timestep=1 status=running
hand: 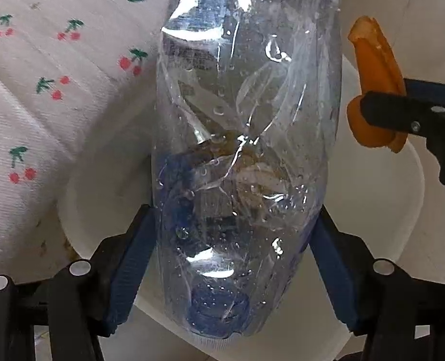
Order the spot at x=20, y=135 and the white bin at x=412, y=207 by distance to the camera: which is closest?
The spot at x=20, y=135
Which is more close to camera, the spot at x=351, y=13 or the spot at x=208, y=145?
The spot at x=208, y=145
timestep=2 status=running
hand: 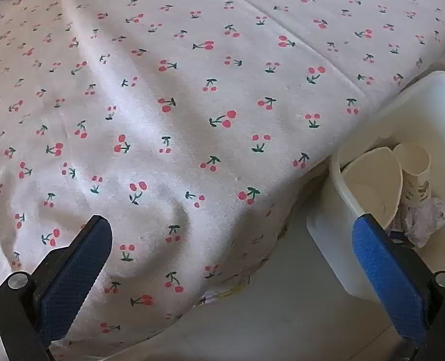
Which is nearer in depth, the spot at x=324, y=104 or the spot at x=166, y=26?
The spot at x=324, y=104
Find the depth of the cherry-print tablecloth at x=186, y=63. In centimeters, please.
21.7 centimetres
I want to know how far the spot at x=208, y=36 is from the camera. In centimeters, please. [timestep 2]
22.7 centimetres
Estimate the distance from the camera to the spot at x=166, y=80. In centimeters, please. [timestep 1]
9.1 centimetres
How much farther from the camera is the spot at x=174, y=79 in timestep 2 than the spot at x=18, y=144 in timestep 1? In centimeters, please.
12.6 centimetres
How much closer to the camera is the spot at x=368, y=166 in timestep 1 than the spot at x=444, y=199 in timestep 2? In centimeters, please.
9.9 centimetres
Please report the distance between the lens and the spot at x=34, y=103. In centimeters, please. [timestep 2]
23.3 centimetres
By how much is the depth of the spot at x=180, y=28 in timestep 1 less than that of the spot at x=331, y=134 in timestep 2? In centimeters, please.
10.0 centimetres
